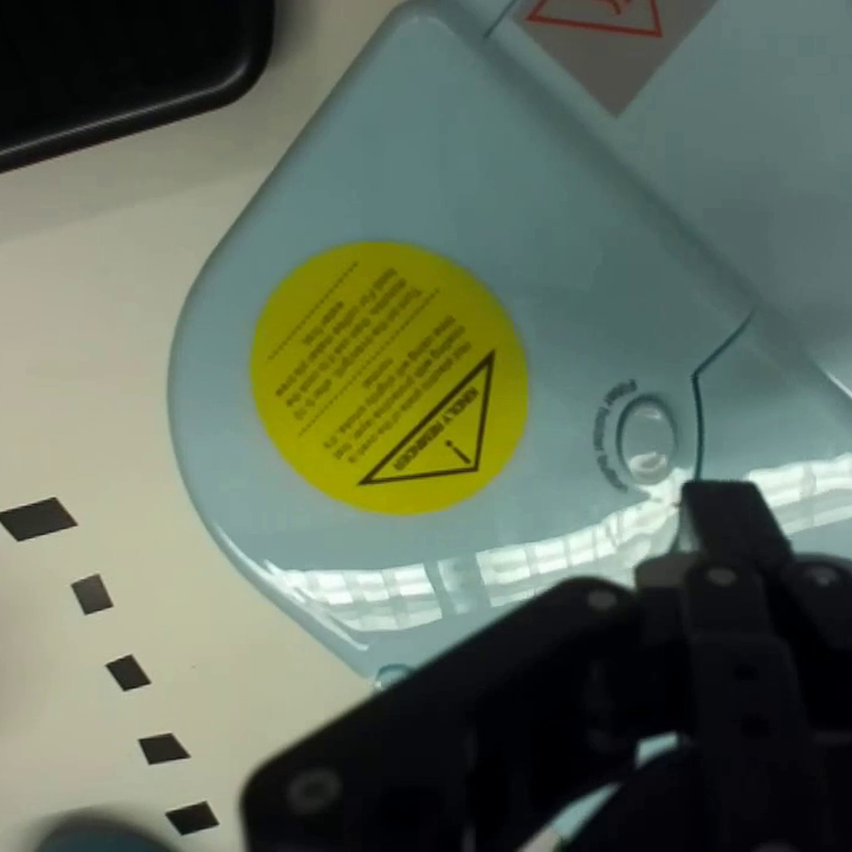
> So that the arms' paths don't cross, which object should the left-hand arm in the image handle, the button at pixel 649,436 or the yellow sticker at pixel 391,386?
the yellow sticker
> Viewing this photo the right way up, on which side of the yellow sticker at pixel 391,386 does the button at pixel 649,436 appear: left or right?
right
